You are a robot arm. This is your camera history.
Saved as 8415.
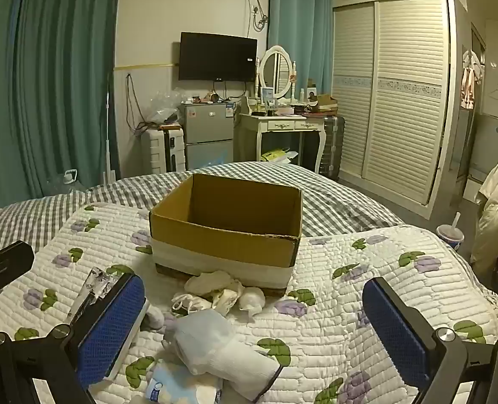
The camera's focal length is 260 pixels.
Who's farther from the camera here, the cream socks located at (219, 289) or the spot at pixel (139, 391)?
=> the cream socks located at (219, 289)
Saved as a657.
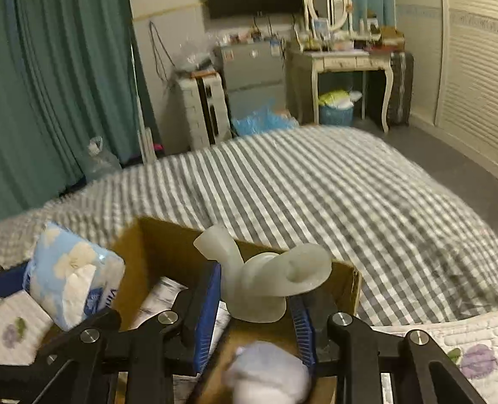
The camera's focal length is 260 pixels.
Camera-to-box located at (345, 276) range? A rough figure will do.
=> approx. 20cm
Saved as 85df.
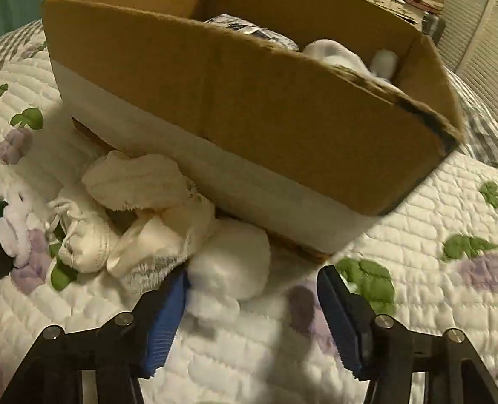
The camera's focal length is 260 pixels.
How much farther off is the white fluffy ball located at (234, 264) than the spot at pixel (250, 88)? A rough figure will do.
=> approx. 3cm
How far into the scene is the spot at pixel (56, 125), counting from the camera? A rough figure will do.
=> approx. 17cm
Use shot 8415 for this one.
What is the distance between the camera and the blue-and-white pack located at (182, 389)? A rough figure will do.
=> approx. 21cm
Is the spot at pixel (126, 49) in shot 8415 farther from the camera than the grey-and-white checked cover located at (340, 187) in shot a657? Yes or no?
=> yes
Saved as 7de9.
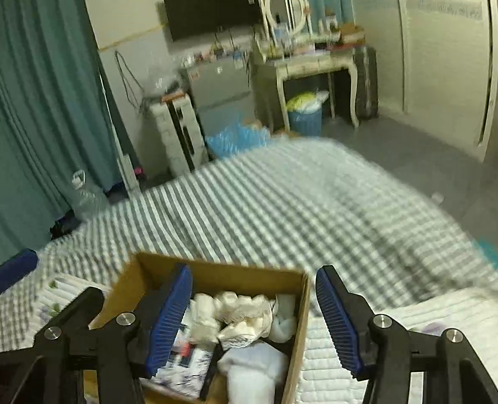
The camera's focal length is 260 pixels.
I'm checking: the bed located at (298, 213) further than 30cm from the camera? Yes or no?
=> yes
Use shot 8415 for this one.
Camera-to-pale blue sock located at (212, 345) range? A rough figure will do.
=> approx. 23cm
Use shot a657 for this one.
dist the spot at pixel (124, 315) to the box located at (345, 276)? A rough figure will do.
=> approx. 23cm
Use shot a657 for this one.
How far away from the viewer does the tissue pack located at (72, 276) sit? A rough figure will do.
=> approx. 11cm
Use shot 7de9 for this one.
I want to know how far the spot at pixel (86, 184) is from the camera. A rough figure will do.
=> approx. 145cm
